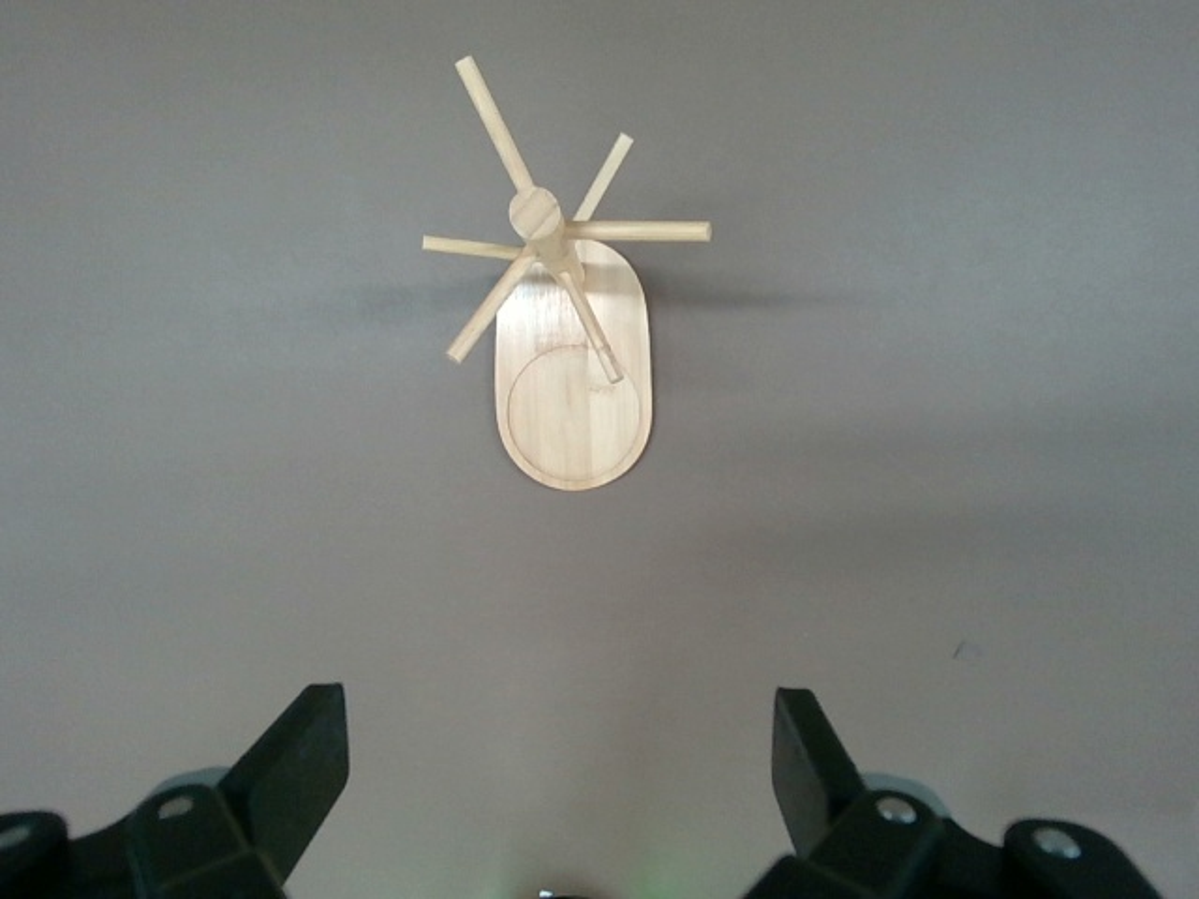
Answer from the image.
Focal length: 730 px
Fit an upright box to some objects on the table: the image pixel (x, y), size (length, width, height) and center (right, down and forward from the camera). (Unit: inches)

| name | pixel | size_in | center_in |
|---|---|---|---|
| wooden mug holder | [574, 369] | [9.0, 6.9, 11.4] | [-1.1, -2.7, 19.7] |

